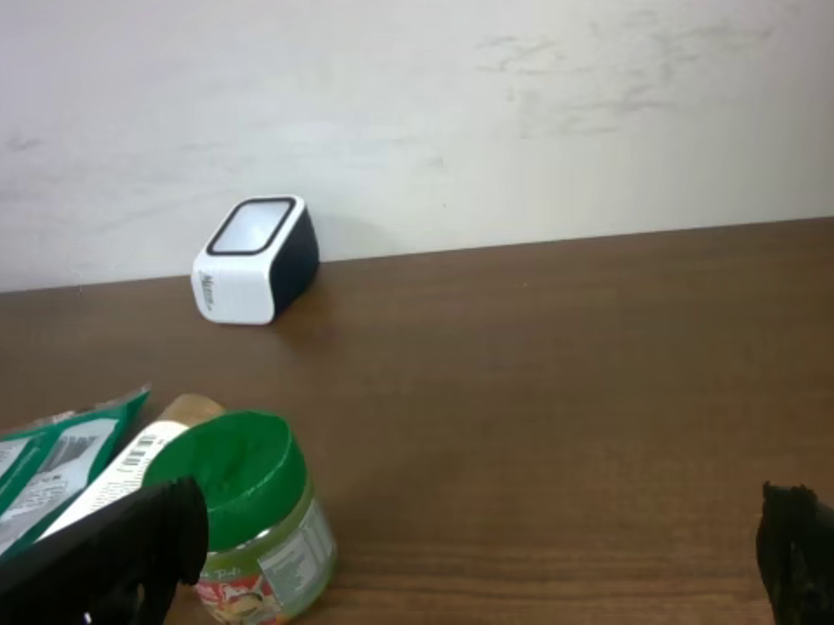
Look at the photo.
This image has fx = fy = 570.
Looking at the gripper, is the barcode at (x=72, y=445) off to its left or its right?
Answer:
Left, I think.
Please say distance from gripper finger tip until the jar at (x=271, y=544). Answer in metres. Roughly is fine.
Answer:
It measures 0.18 m.
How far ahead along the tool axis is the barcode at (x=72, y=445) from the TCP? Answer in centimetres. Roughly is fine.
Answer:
Roughly 23 cm ahead of the tips.
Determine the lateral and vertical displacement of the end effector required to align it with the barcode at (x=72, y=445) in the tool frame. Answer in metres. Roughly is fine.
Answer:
Move the gripper 0.26 m left and 0.16 m down.
